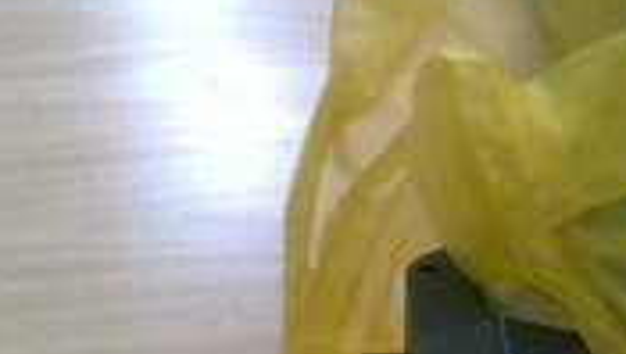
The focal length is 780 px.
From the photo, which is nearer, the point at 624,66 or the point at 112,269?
the point at 624,66

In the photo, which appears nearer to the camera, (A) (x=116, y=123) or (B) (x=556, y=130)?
(B) (x=556, y=130)

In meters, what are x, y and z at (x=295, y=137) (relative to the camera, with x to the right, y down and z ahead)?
(-0.007, -0.017, 0.352)

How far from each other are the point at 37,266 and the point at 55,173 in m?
0.053

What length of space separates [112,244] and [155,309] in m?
0.035

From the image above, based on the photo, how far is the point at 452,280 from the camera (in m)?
0.107

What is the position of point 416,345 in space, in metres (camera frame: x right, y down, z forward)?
(0.012, 0.019, 0.085)

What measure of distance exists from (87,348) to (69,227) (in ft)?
0.193

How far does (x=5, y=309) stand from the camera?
0.838 ft

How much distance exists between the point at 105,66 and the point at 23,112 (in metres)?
0.051

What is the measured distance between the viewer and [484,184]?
103 mm

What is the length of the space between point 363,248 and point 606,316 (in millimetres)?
54

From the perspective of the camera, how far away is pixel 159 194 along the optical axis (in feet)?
1.016

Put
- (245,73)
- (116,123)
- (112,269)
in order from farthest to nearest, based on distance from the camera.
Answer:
(245,73) → (116,123) → (112,269)

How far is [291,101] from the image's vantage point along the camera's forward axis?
376mm

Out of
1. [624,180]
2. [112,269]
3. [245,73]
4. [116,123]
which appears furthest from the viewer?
[245,73]

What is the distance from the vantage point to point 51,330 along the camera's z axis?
0.820 ft

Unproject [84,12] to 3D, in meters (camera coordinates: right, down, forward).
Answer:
(-0.113, -0.081, 0.418)

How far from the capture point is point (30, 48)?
15.13 inches

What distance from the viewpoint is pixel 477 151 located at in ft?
0.340

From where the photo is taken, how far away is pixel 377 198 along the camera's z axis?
0.459 ft

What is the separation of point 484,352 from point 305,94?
306mm

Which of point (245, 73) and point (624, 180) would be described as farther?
point (245, 73)
